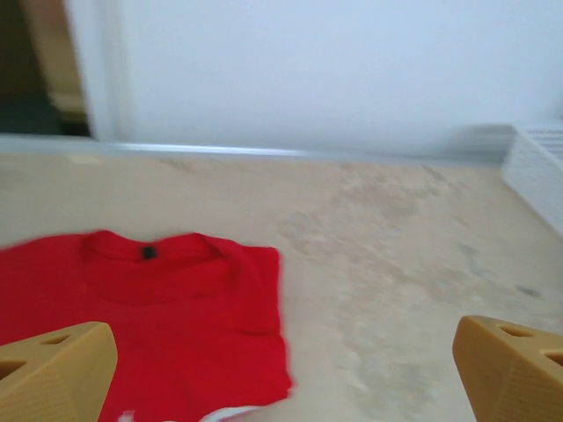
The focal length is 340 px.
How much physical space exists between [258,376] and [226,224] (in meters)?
0.19

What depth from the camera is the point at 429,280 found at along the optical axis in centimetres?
43.2

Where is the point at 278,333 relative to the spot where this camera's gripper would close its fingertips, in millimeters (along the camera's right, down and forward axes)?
(0, 85, 232)

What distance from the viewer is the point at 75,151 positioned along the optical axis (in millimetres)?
456

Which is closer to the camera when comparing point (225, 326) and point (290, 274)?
point (225, 326)

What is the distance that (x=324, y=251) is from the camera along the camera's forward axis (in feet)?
1.41

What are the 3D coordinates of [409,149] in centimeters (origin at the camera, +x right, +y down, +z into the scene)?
(28.3, -12.7, 73.5)

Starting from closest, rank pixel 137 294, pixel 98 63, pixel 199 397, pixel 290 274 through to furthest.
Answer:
pixel 199 397 < pixel 137 294 < pixel 290 274 < pixel 98 63

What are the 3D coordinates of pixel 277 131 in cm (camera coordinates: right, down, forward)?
(-0.1, -14.3, 63.6)

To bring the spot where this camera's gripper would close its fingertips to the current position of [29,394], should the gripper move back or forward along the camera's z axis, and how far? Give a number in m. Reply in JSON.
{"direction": "back", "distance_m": 0.029}

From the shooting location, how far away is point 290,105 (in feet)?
1.97

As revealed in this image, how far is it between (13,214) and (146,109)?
0.866 ft

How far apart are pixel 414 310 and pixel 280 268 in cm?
16.5

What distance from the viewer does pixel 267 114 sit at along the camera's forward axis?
607 mm

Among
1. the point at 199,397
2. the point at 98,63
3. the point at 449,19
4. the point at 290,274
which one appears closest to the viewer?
the point at 199,397

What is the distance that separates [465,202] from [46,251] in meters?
0.58

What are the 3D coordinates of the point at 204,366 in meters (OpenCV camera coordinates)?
(-0.064, 0.138, 0.298)

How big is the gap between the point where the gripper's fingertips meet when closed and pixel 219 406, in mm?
219

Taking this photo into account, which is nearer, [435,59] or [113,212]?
[113,212]

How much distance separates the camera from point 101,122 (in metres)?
0.56

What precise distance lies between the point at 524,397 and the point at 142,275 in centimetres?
33.1

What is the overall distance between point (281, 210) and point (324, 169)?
12.2cm

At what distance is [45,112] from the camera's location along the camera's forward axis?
0.60 metres

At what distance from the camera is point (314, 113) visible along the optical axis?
0.62 m

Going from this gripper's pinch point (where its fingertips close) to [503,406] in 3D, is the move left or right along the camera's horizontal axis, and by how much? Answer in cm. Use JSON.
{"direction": "right", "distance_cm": 4.9}

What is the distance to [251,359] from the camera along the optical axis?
307 mm
